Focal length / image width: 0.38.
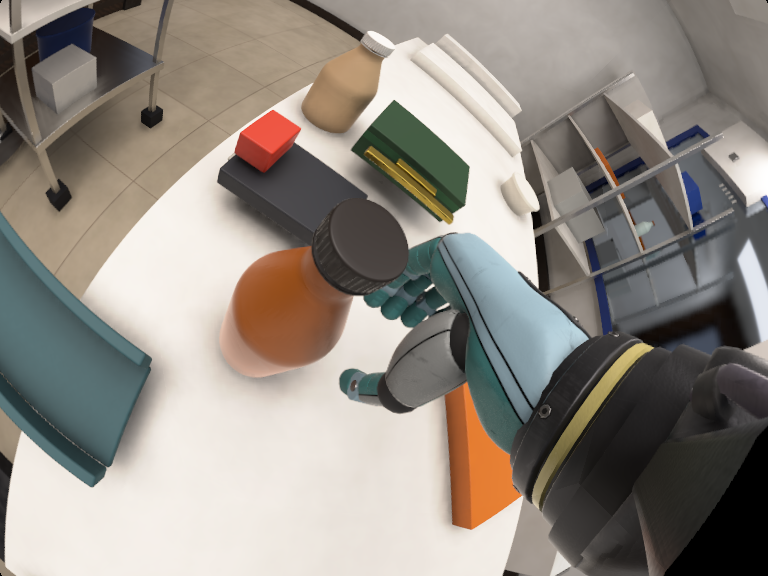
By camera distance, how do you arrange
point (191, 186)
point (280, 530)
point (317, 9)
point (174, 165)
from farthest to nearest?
1. point (317, 9)
2. point (174, 165)
3. point (191, 186)
4. point (280, 530)

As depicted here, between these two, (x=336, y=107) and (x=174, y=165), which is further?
(x=174, y=165)

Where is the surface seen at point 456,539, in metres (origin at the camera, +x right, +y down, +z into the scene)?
(0.100, 0.346, 0.281)

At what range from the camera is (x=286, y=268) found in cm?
11.6

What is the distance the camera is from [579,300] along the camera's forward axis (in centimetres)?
202.9

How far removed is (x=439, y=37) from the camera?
83.50 inches

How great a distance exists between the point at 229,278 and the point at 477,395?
0.24 m

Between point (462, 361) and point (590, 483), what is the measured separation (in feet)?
0.20

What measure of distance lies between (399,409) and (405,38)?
11.143 ft

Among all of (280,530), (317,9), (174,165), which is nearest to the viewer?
(280,530)

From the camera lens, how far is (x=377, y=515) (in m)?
0.24

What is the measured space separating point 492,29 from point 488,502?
133.04 inches

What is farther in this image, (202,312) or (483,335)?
(202,312)

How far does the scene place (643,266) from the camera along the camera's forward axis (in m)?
1.54

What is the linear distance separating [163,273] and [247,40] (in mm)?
2282

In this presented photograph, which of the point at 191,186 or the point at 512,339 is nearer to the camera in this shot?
the point at 512,339

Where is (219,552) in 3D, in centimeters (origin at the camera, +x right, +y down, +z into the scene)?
(-14.4, 23.1, 14.5)

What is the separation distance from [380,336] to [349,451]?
13.4 cm

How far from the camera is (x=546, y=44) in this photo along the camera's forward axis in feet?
5.91

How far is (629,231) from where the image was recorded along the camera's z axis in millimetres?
1766

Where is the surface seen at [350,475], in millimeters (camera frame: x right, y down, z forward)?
(-34, 189, 247)

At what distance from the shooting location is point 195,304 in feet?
0.72

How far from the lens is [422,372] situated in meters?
0.10
